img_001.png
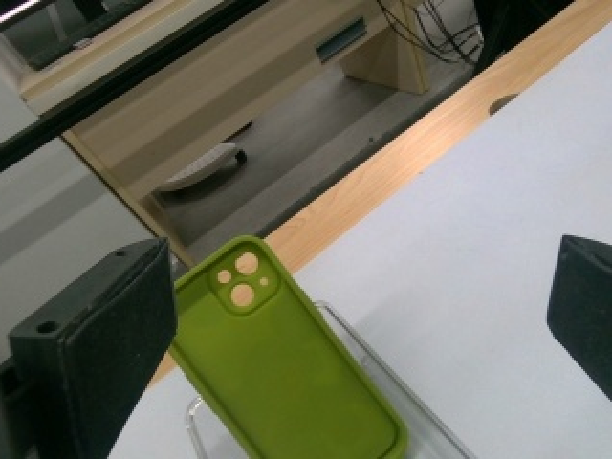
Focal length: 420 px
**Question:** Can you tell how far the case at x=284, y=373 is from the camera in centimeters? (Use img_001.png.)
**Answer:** 23.4 cm, roughly.

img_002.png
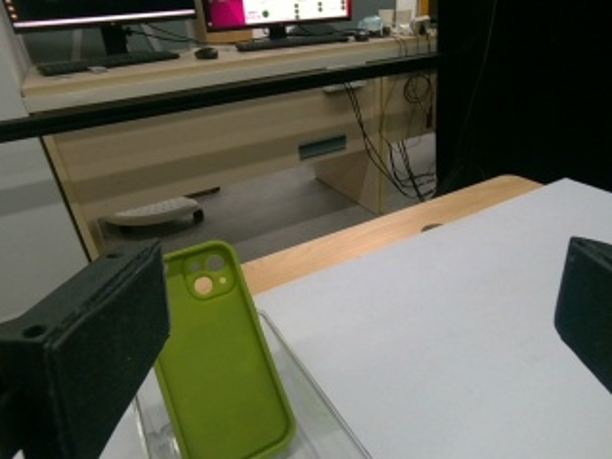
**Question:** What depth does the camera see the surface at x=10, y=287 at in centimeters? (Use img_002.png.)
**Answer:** It's about 129.3 cm away.

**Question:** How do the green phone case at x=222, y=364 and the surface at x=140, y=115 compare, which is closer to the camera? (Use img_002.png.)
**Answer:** The green phone case at x=222, y=364 is nearer.

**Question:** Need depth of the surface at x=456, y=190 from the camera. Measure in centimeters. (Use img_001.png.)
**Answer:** 36.7 cm from the camera.

